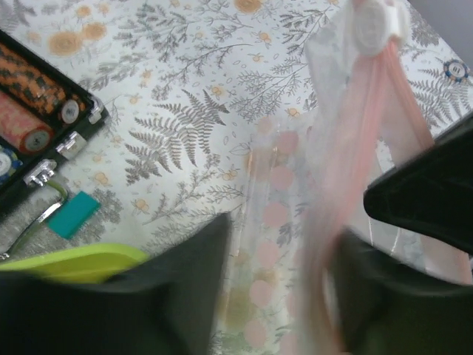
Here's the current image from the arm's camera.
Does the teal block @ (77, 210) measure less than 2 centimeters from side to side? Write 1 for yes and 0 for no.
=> 0
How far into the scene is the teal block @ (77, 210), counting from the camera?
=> Depth: 350 millimeters.
